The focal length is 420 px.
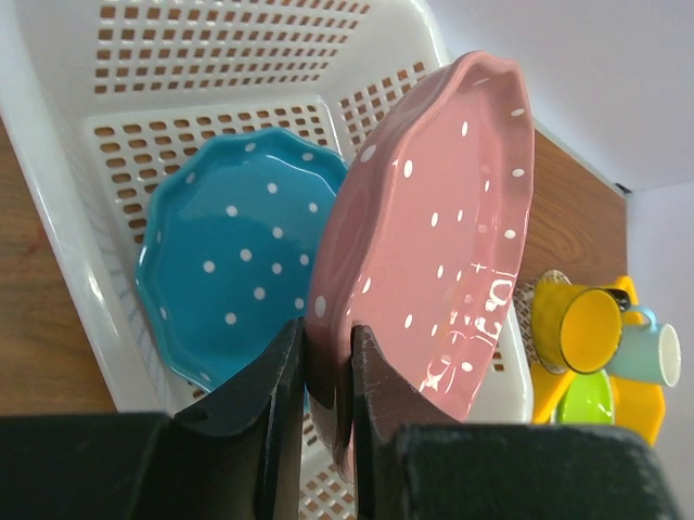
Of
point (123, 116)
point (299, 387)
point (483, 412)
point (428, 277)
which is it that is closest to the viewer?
point (299, 387)

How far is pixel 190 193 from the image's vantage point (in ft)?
0.874

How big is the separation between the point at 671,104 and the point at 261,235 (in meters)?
0.597

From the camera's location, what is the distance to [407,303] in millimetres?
181

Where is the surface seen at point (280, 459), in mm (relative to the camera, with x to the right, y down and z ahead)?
(-13, 35, 75)

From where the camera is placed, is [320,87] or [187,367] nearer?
[187,367]

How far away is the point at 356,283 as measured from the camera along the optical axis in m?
0.112

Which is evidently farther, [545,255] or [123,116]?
[545,255]

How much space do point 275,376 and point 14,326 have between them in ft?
0.675

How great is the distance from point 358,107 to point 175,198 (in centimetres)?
16.7

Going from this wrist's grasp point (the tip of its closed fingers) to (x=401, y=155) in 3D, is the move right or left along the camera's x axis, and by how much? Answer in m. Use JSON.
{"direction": "right", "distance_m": 0.021}

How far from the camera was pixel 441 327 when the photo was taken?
0.230 m

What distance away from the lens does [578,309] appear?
45.3 cm

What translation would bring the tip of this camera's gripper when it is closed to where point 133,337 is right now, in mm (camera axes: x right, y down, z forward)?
(-78, 5, 16)

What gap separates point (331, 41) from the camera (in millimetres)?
296

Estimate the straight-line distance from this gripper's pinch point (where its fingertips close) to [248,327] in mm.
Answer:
153

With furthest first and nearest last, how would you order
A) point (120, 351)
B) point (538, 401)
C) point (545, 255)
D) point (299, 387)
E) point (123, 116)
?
point (545, 255) → point (538, 401) → point (123, 116) → point (120, 351) → point (299, 387)

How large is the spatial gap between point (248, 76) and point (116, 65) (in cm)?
8.7

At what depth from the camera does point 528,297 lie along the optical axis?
0.443 meters

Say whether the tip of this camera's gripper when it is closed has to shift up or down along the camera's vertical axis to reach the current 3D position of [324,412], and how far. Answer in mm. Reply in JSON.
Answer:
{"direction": "down", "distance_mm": 19}

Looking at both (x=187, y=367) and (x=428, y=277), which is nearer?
(x=428, y=277)

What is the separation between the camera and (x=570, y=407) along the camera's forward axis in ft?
1.675

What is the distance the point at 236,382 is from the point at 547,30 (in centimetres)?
52.5

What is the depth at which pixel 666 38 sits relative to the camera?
45.6 cm

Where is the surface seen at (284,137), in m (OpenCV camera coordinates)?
(-0.050, -0.091, 0.302)

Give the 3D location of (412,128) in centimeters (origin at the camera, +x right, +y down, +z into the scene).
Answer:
(1.6, -3.8, 11.8)

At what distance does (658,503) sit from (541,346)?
43.7 centimetres
